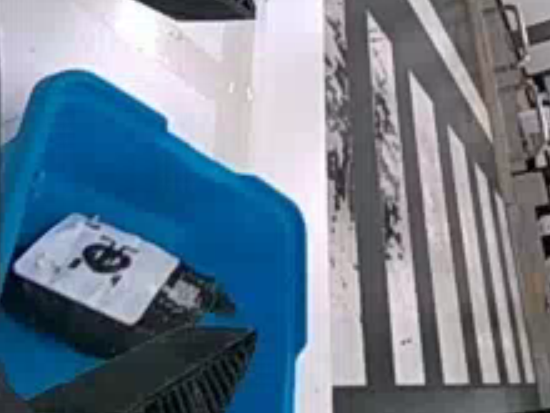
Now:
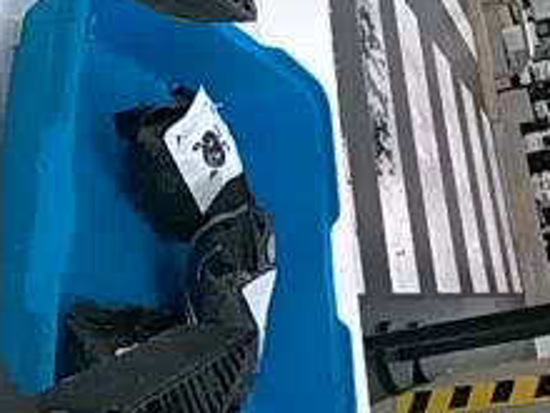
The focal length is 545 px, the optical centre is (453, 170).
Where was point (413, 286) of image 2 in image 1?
[418, 377]
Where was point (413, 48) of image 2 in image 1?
[428, 132]
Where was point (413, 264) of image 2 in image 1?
[419, 353]
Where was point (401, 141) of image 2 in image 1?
[411, 225]
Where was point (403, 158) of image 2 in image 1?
[413, 243]
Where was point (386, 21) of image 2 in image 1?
[401, 106]
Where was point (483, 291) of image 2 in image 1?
[493, 382]
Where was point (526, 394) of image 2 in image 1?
out of view
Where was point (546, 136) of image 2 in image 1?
out of view
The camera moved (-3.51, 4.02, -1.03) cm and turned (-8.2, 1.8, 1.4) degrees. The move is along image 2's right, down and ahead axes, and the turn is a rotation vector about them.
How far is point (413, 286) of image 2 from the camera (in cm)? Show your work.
Match in image 1: (418, 377)
Lens distortion: small
With the camera's turn undone = (418, 377) rotated by (8.2, -1.8, -1.4) degrees = (407, 293)
Parallax in y = 293 − 286 = 7 px, too small to triangulate
Depth ≈ 300.7 cm
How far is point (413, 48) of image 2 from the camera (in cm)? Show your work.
Match in image 1: (428, 132)
Lens distortion: small
With the camera's turn undone = (428, 132) rotated by (8.2, -1.8, -1.4) degrees = (408, 53)
Parallax in x = 408 − 413 = -5 px, too small to triangulate
Depth ≈ 415.8 cm
